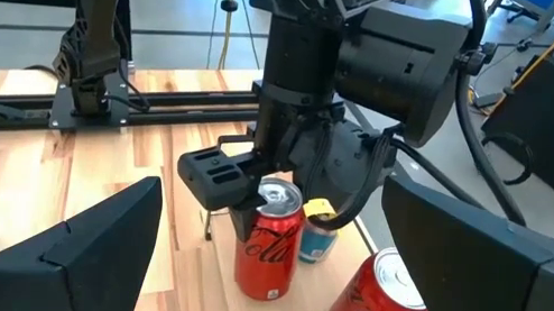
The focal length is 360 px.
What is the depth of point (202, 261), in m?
0.470
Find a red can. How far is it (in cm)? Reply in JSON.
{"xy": [266, 254], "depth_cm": 33.9}
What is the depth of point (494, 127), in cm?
213.8
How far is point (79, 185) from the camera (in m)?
0.533
